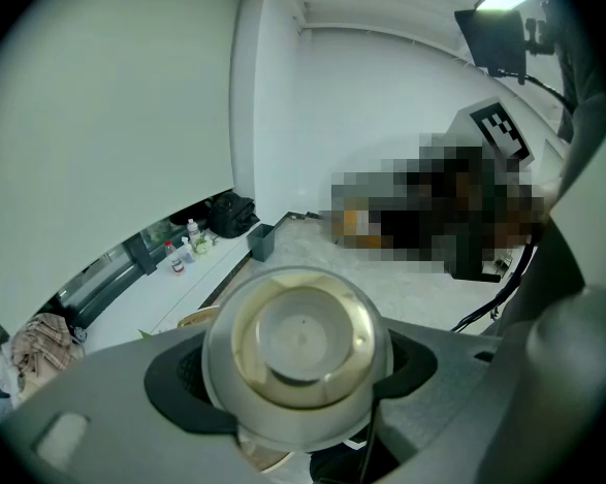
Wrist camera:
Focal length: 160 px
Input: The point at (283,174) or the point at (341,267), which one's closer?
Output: The point at (341,267) is closer to the camera.
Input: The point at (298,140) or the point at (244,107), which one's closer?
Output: The point at (244,107) is closer to the camera.
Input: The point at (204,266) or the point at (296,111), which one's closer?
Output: The point at (204,266) is closer to the camera.
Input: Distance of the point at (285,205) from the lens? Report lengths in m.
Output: About 2.15 meters from the camera.
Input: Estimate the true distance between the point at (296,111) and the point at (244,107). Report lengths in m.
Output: I get 1.07 meters.
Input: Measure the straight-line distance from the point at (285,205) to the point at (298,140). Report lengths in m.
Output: That's roughly 0.92 meters.
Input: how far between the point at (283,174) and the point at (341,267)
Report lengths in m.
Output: Close to 1.29 meters.
